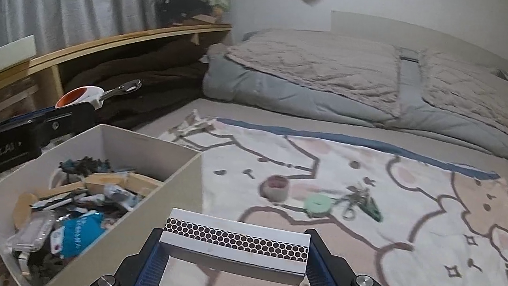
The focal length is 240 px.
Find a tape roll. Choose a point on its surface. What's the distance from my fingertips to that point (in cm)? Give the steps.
Where the fingertips would meet: at (237, 238), depth ≈ 12.9 cm
Tape roll: at (276, 187), depth ≈ 42.7 cm
Forward = object depth - fingertip depth = 42.7 - 12.9 = 29.8 cm
Right of the fingertips ≈ 7.1 cm
Down from the fingertips ≈ -0.7 cm
Straight-line distance = √(forward² + right² + down²) = √(29.8² + 7.1² + (-0.7)²) = 30.6 cm
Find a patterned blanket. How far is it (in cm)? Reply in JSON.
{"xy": [411, 254], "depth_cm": 28.0}
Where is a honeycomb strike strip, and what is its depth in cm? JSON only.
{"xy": [237, 251], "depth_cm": 9.5}
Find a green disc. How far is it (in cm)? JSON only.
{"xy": [318, 204], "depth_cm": 40.8}
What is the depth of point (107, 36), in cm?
84.8
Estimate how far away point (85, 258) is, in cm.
19.3
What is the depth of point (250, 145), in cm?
59.8
